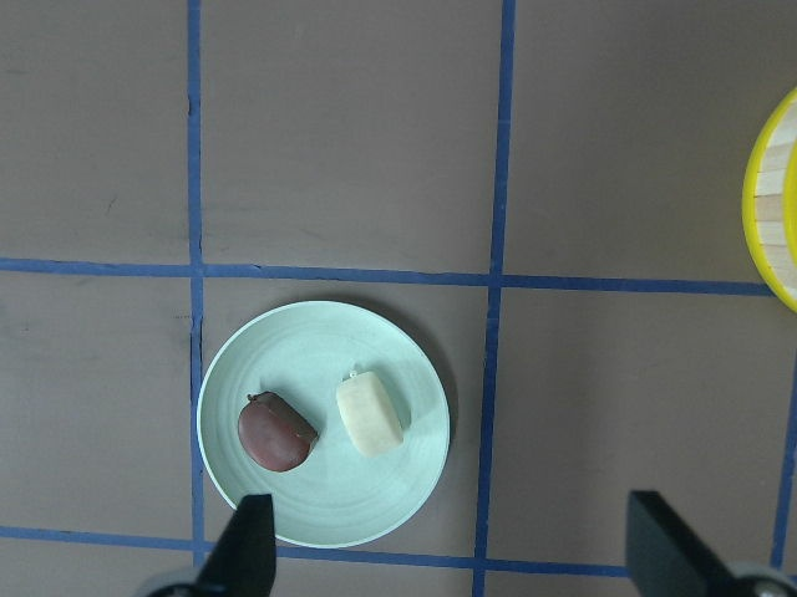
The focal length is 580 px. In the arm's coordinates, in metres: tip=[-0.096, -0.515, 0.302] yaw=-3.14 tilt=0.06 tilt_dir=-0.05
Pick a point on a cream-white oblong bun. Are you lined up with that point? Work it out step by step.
Cream-white oblong bun: at (366, 409)
Where the gripper would land: (441, 332)
Offset right in the image ≈ -0.057 m
Offset up in the image ≈ -0.052 m
Image right, in the arm's axes = (cos(yaw), sin(yaw)) = (cos(-3.14), sin(-3.14)) = (-1.000, -0.002)
Image up, in the arm's axes = (-sin(yaw), cos(yaw)) = (0.002, -1.000)
Move = offset right × image right + offset up × image up = -0.057 × (-1.000, -0.002) + (-0.052) × (0.002, -1.000) = (0.057, 0.052) m
New position = tip + move = (-0.096, -0.515) + (0.057, 0.052) = (-0.039, -0.463) m
Distance to move = √(0.057² + 0.052²) = 0.077 m
Lined up (within 0.02 m)? 0.077 ≥ 0.02, so no
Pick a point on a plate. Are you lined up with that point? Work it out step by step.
Plate: at (344, 498)
Where the gripper would land: (441, 332)
Offset right in the image ≈ -0.082 m
Offset up in the image ≈ -0.140 m
Image right, in the arm's axes = (cos(yaw), sin(yaw)) = (cos(-3.14), sin(-3.14)) = (-1.000, -0.002)
Image up, in the arm's axes = (-sin(yaw), cos(yaw)) = (0.002, -1.000)
Move = offset right × image right + offset up × image up = -0.082 × (-1.000, -0.002) + (-0.140) × (0.002, -1.000) = (0.082, 0.140) m
New position = tip + move = (-0.096, -0.515) + (0.082, 0.140) = (-0.014, -0.375) m
Distance to move = √(0.082² + 0.140²) = 0.162 m
Lined up (within 0.02 m)? 0.162 ≥ 0.02, so no
